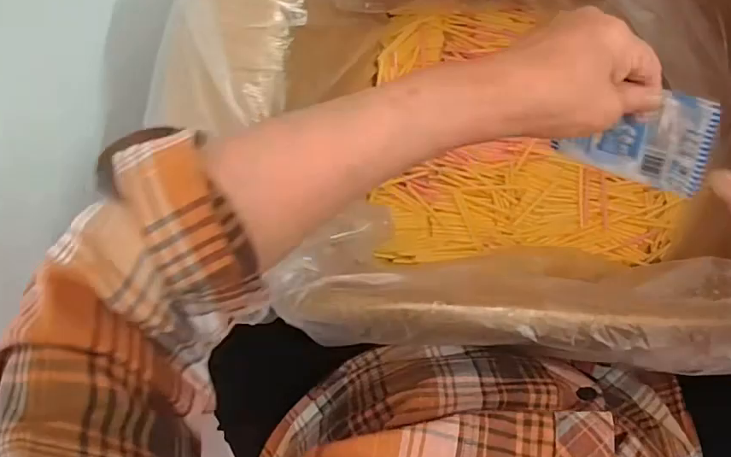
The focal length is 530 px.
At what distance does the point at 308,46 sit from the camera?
31.1 centimetres

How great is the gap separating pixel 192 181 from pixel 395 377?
0.182 m

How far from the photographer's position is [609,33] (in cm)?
23.6

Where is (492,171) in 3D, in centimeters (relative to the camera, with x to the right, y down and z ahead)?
(11.9, -5.5, 49.0)

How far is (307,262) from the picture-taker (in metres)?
0.309

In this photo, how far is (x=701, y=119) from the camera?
10.29 inches

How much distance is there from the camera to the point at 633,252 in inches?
18.14

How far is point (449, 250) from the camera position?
493 millimetres

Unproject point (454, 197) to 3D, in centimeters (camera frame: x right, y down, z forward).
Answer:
(8.4, -2.9, 49.8)

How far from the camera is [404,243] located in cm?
50.0

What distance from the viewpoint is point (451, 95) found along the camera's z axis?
0.783ft

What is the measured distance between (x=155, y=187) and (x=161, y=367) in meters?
0.073

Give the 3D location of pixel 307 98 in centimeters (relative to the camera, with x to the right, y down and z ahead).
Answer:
(-4.0, -8.2, 33.2)

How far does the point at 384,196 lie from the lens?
20.49 inches
